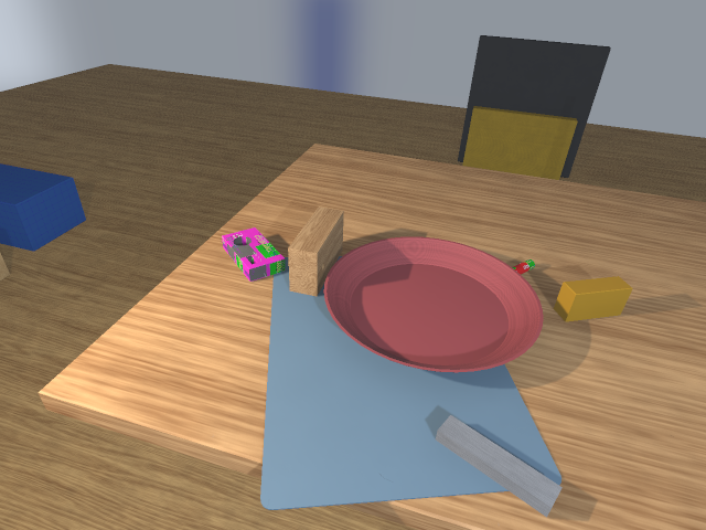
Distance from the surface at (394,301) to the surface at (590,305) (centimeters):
23.5
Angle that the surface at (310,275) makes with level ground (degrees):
90
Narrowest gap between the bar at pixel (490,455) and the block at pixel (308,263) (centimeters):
22.9
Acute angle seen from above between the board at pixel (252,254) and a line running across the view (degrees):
56
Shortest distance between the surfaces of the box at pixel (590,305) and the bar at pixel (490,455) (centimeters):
22.7
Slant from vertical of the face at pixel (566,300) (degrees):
1
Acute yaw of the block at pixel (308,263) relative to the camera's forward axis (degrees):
13
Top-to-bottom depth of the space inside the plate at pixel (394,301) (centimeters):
2.5
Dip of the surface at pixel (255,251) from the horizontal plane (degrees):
2
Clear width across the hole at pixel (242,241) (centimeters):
2.5
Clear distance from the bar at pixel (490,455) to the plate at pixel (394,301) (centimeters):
4.2
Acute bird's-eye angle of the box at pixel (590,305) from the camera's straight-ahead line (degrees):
76
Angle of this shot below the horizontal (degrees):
34
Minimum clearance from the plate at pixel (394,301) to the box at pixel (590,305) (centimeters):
3.2
